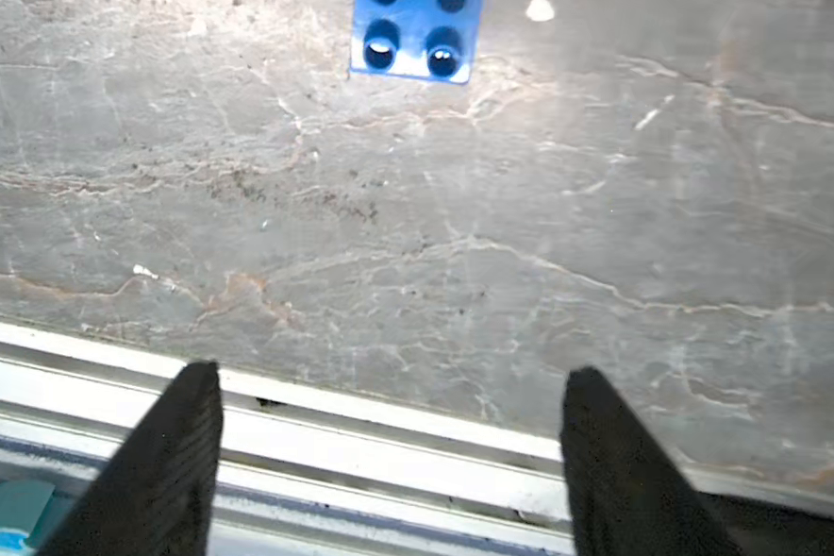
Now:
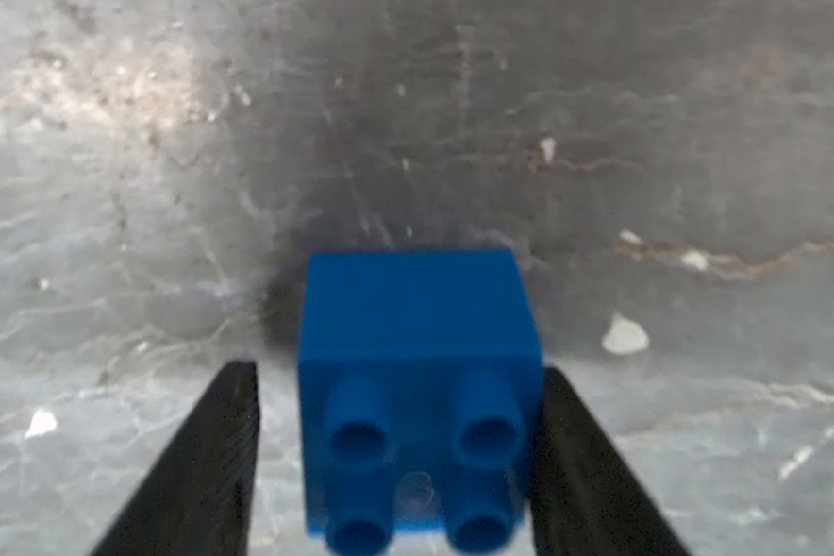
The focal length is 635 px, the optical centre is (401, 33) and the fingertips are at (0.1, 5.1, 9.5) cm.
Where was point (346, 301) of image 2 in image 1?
out of view
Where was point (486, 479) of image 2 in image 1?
[449, 31]
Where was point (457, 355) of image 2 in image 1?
out of view
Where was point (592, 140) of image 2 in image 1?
out of view
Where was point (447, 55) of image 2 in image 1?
out of view
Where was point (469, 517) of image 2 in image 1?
[433, 52]
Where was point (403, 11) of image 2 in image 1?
out of view
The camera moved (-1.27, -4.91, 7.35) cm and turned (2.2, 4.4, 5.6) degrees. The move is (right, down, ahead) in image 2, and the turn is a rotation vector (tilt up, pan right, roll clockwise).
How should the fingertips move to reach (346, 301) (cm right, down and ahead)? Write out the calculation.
In image 1: out of view, so can't triangulate
Estimated depth ≈ 8.8 cm
Right of the camera ≈ -0.8 cm
Down from the camera ≈ 3.5 cm
Offset = (right, down, depth) − fingertips = (-0.8, 3.5, 8.8) − (0.1, 5.1, 9.5) = (-0.9, -1.6, -0.7) cm
If I closed now, would that point be between the fingertips? maybe
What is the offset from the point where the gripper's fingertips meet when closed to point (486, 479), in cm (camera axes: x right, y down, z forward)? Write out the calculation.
In image 1: (449, 31)
Lens distortion: small
Without the rotation = (449, 31) rotated by (-2.2, -4.4, -5.6) degrees = (401, 53)
Shift in y = 53 − 479 = -426 px
Pixels from centre = 53 − 33 = 20 px
Depth = (focal length × move down − pixels from centre × move ahead) ÷ shift = (635 × (-4.91) − 20 × 7.35) ÷ (-426) = (-3117.85 − 147) ÷ (-426) = -3264.85 ÷ (-426) = 7.7 cm
Right of the camera ≈ 1.0 cm
Down from the camera ≈ 5.0 cm
Offset = (right, down, depth) − fingertips = (1.0, 5.0, 7.7) − (0.1, 5.1, 9.5) = (0.9, -0.1, -1.8) cm
If I closed now, would that point be between the fingertips? yes
